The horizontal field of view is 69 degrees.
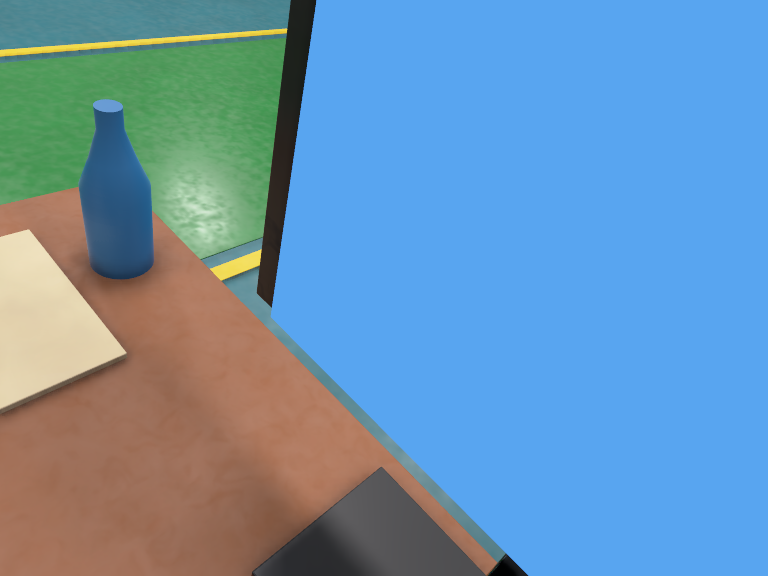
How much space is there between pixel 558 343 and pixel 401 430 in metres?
0.172

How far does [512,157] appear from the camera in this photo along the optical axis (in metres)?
0.281

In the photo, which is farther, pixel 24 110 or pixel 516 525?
pixel 24 110

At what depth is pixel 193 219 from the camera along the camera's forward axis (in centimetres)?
213.5

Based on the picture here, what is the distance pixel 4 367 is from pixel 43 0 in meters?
3.536

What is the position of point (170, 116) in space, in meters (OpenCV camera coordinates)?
(-1.006, -0.808, 2.646)

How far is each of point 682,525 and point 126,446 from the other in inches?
21.52

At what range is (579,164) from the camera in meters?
0.258

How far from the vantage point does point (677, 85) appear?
21.9 centimetres

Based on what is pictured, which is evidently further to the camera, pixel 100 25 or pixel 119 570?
pixel 100 25

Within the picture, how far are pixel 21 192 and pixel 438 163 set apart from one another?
7.166ft

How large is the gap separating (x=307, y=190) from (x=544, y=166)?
0.189m

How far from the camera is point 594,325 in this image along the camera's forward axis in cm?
28.3

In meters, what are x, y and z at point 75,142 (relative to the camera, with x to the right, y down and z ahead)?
(-1.274, -0.601, 2.319)

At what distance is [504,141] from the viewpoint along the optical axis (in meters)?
0.281

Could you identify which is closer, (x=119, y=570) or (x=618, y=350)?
(x=618, y=350)

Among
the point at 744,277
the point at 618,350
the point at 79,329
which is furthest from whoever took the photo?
the point at 79,329

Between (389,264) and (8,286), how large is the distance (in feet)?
1.972

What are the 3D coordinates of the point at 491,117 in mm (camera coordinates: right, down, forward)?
(54, -85, 281)

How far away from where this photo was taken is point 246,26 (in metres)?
3.723

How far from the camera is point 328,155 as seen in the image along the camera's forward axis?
1.233 feet

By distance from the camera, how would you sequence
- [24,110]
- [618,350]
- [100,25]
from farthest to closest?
1. [100,25]
2. [24,110]
3. [618,350]

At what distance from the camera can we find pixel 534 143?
270 mm
